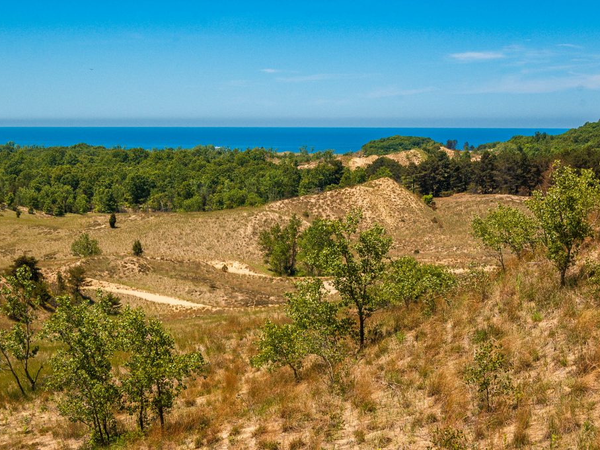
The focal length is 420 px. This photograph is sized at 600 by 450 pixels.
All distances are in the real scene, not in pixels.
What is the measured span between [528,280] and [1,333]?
25.9 m

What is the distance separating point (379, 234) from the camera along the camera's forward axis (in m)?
18.9

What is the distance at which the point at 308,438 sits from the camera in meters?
13.3

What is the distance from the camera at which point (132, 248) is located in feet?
256

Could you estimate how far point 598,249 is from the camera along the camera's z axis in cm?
1960

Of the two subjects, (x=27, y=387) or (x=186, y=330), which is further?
(x=186, y=330)

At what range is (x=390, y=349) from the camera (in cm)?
1863

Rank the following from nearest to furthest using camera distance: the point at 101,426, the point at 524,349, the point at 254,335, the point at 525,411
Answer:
the point at 525,411
the point at 524,349
the point at 101,426
the point at 254,335

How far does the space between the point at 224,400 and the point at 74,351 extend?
697 cm

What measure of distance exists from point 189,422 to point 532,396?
12318 mm

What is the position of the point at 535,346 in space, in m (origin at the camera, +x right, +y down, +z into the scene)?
(8.34, 4.31, 14.68)

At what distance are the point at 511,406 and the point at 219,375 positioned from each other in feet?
50.5

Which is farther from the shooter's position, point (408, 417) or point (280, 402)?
point (280, 402)

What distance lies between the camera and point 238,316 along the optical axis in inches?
1350

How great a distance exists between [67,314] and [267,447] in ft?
28.7

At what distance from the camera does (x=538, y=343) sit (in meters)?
14.8

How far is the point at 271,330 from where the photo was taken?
65.1 feet

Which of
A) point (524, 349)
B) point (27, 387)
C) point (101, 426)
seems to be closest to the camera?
point (524, 349)

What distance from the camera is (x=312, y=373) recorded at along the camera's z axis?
19.6m

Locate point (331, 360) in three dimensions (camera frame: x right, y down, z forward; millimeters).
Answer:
(1442, 6206, 19148)

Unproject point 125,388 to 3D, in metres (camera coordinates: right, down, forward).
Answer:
(-6.26, 5.87, 15.17)

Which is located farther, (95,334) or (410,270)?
(410,270)

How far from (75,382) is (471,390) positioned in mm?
13779
